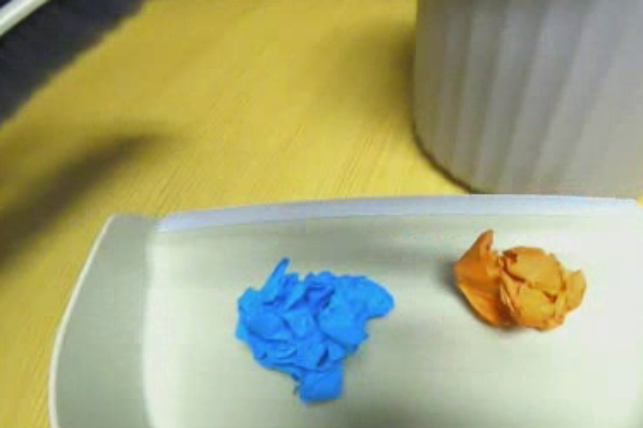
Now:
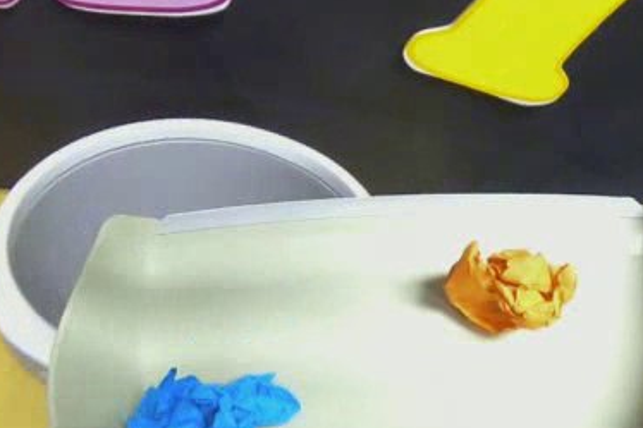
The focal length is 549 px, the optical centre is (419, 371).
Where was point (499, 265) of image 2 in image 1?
moved
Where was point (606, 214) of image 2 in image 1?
moved
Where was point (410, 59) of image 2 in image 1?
out of view
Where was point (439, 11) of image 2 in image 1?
out of view
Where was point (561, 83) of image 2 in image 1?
out of view
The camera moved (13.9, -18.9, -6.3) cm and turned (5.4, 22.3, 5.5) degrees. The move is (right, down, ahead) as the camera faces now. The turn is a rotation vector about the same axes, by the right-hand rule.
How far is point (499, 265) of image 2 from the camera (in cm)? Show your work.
Same point in image 1: it moved, so can't triangulate
Depth by eye ≈ 17.0 cm
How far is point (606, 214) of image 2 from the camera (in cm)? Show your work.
Same point in image 1: it moved, so can't triangulate
Depth by eye ≈ 18.5 cm
